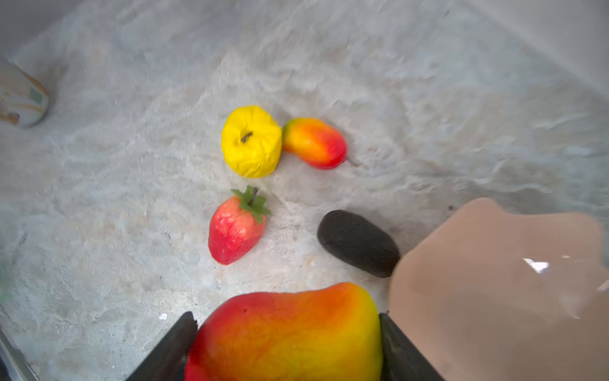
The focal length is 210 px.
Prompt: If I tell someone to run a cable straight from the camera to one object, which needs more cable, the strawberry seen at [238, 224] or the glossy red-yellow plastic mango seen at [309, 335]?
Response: the strawberry

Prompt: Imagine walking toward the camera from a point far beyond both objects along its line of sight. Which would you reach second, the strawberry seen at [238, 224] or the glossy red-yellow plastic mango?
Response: the glossy red-yellow plastic mango

